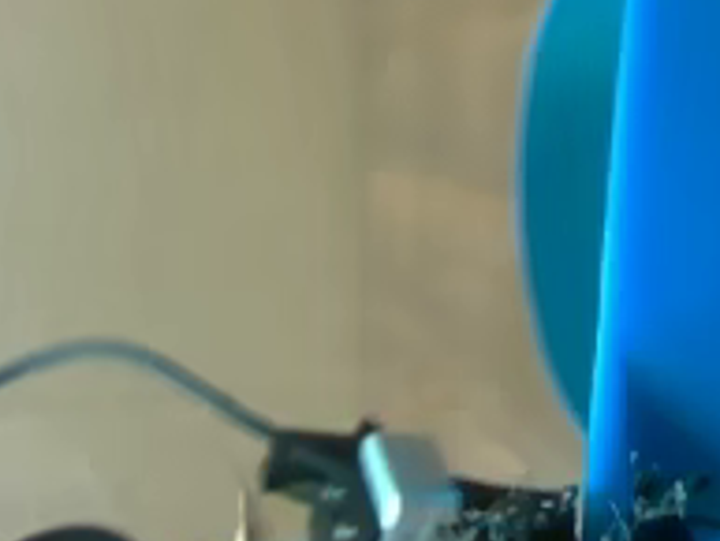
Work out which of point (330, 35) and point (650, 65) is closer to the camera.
Point (650, 65)
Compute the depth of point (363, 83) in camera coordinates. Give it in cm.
117.2 centimetres
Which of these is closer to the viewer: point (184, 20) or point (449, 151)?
Point (449, 151)
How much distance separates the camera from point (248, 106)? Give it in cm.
116.6 centimetres
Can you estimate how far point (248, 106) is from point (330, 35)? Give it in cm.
10.2 centimetres
